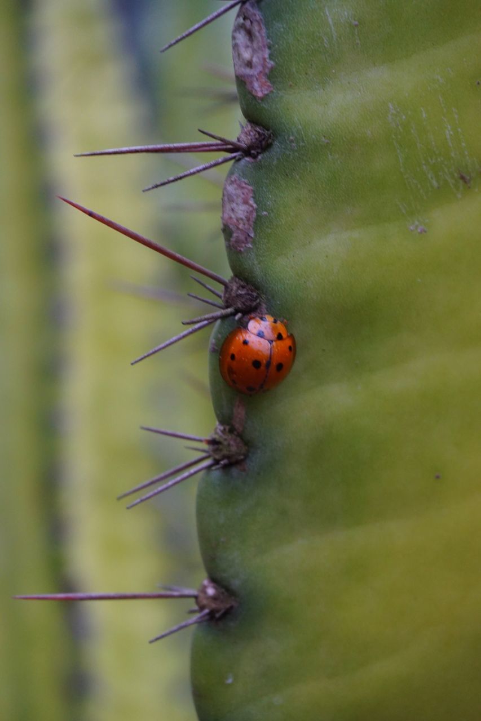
(1) From this vantage point, how far off is the ladybug shell? Round it.
Solution: approximately 3 inches
(2) The ladybug shell at [257, 355] and the long thorn at [112, 596]: distance? Round it.
Solution: approximately 1 inch
(3) Could you check if the long thorn at [112, 596] is closer to the camera than 5 inches? Return a boolean.
Solution: true
